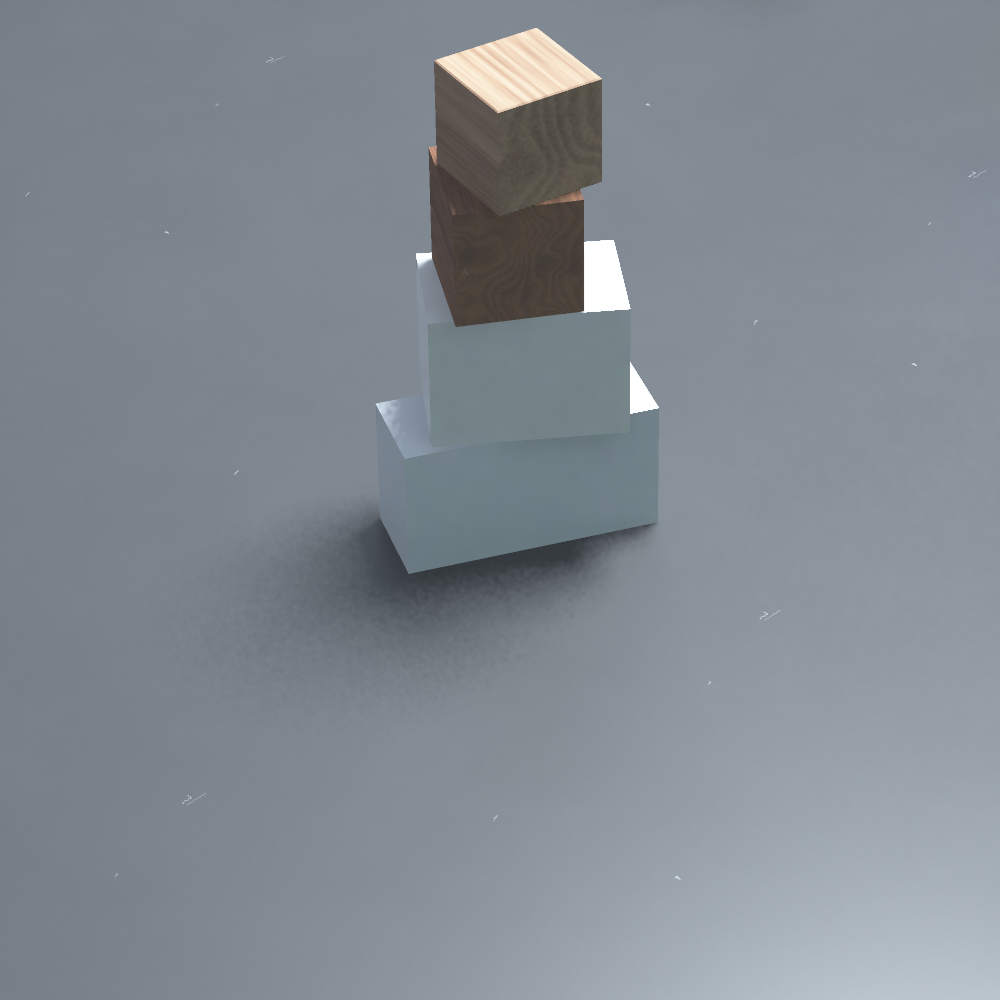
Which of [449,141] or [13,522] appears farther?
[13,522]

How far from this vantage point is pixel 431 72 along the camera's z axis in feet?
5.386

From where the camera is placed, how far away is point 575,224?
1.300 m

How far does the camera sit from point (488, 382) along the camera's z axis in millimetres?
1333

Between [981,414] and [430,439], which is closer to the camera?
[430,439]

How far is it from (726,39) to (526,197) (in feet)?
1.285

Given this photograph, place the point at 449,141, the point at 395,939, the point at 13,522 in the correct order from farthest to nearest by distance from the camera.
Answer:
1. the point at 13,522
2. the point at 449,141
3. the point at 395,939

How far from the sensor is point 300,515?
139.7 cm

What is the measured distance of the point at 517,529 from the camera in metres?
1.373

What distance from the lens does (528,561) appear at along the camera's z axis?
54.08 inches

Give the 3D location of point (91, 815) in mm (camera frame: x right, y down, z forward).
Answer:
(-129, 100, 1270)

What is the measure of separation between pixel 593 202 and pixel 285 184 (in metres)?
0.121

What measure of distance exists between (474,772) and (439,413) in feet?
0.421

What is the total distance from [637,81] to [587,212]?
0.334ft

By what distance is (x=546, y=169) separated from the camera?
1288mm

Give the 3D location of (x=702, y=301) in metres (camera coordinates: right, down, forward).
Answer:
(0.076, -0.074, 1.502)

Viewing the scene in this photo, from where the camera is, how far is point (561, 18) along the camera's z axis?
1.676 meters
